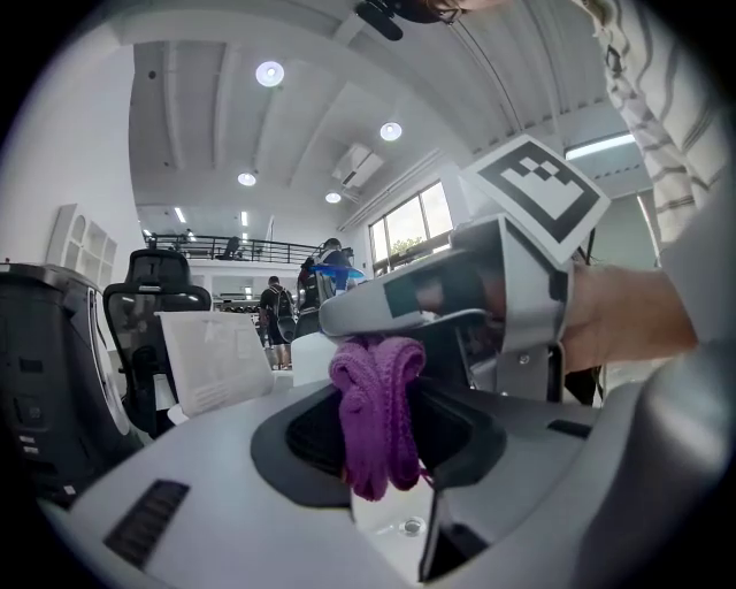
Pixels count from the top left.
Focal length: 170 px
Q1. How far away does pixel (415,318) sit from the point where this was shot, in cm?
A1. 10.1

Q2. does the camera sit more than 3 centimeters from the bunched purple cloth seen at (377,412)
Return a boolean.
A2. True

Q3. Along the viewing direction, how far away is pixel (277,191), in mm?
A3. 5229

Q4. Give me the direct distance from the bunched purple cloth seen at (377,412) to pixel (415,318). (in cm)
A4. 5.8

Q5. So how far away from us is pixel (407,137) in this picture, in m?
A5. 3.720

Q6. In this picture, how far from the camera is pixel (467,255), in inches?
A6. 3.7

